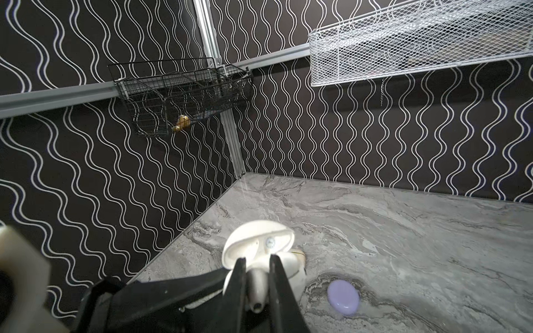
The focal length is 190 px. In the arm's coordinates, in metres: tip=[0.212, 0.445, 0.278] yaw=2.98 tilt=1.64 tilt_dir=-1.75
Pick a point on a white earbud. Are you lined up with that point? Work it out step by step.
White earbud: at (257, 288)
Where the gripper would land, going straight down: below the image
Offset right in the image ~ 0.002 m
Offset up in the image ~ -0.010 m (measured in the arm's xy plane; from this camera angle, the point appears above the landing spot)
Image right, in the arm's axes = (cos(yaw), sin(yaw)) = (cos(2.98), sin(2.98)) = (-0.987, 0.161)
Image up, in the arm's axes = (-sin(yaw), cos(yaw)) = (-0.161, -0.987)
Move = offset right * image right + offset up * image up = 0.002 * (-0.987, 0.161) + (-0.010) * (-0.161, -0.987) = (0.000, 0.010) m
New position = tip + move = (0.212, 0.445) + (0.000, 0.010) = (0.212, 0.455) m
Distance to move = sqrt(0.000**2 + 0.010**2) = 0.010 m
Lined up (within 0.02 m)? 0.010 < 0.02, so yes
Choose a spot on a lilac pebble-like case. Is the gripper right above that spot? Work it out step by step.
Lilac pebble-like case: at (343, 297)
Where the gripper would land, going straight down: below the image
Offset right in the image ~ 0.097 m
Offset up in the image ~ 0.132 m
Image right, in the arm's axes = (cos(yaw), sin(yaw)) = (cos(2.98), sin(2.98)) = (-0.987, 0.161)
Image up, in the arm's axes = (-sin(yaw), cos(yaw)) = (-0.161, -0.987)
Move = offset right * image right + offset up * image up = 0.097 * (-0.987, 0.161) + 0.132 * (-0.161, -0.987) = (-0.117, -0.115) m
New position = tip + move = (0.212, 0.445) + (-0.117, -0.115) = (0.095, 0.330) m
Distance to move = sqrt((-0.117)**2 + (-0.115)**2) = 0.164 m
Lined up (within 0.02 m)? 0.164 >= 0.02, so no
